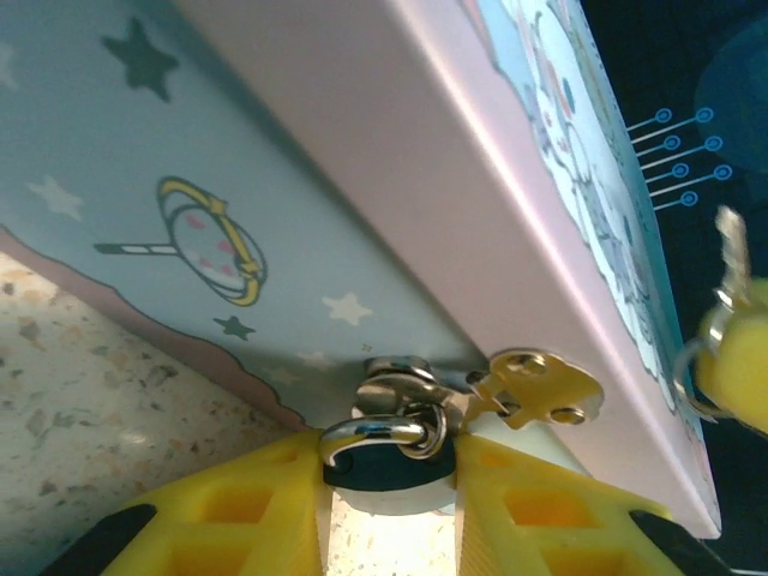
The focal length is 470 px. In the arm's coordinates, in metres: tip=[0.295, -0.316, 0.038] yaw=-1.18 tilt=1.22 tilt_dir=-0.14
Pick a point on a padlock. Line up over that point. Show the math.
Padlock: at (391, 471)
Spot straight below the gripper: (390, 458)
Error right in the image ≈ -0.010 m
Error up in the image ≈ -0.003 m
Image right, in the arm's axes = (cos(yaw), sin(yaw)) = (cos(-1.18), sin(-1.18)) = (0.381, -0.925)
Image up, in the arm's axes = (-sin(yaw), cos(yaw)) = (0.925, 0.381)
Move = error right × image right + error up × image up = -0.010 × (0.381, -0.925) + (-0.003) × (0.925, 0.381) = (-0.007, 0.008) m
Target = tip + move = (0.295, -0.316) + (-0.007, 0.008) = (0.288, -0.308) m
Length of the move = √((-0.007)² + 0.008²) = 0.011 m
Lined up to begin with (within 0.02 m)? 0.011 < 0.02, so yes
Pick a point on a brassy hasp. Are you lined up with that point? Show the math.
Brassy hasp: at (540, 387)
Spot straight below the gripper: (390, 458)
Error right in the image ≈ -0.013 m (measured parallel to the ground, though from here the point appears right of the landing spot)
Error up in the image ≈ 0.006 m
Image right, in the arm's axes = (cos(yaw), sin(yaw)) = (cos(-1.18), sin(-1.18)) = (0.381, -0.925)
Image up, in the arm's axes = (-sin(yaw), cos(yaw)) = (0.925, 0.381)
Move = error right × image right + error up × image up = -0.013 × (0.381, -0.925) + 0.006 × (0.925, 0.381) = (0.001, 0.014) m
Target = tip + move = (0.295, -0.316) + (0.001, 0.014) = (0.296, -0.302) m
Length of the move = √(0.001² + 0.014²) = 0.014 m
Lined up (within 0.02 m)? 0.014 < 0.02, so yes
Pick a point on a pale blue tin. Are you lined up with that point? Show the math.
Pale blue tin: at (239, 179)
Spot straight below the gripper: (390, 458)
Error right in the image ≈ -0.057 m
Error up in the image ≈ 0.021 m
Image right, in the arm's axes = (cos(yaw), sin(yaw)) = (cos(-1.18), sin(-1.18)) = (0.381, -0.925)
Image up, in the arm's axes = (-sin(yaw), cos(yaw)) = (0.925, 0.381)
Move = error right × image right + error up × image up = -0.057 × (0.381, -0.925) + 0.021 × (0.925, 0.381) = (-0.002, 0.061) m
Target = tip + move = (0.295, -0.316) + (-0.002, 0.061) = (0.293, -0.255) m
Length of the move = √((-0.002)² + 0.061²) = 0.061 m
Lined up (within 0.02 m)? 0.061 ≥ 0.02, so no
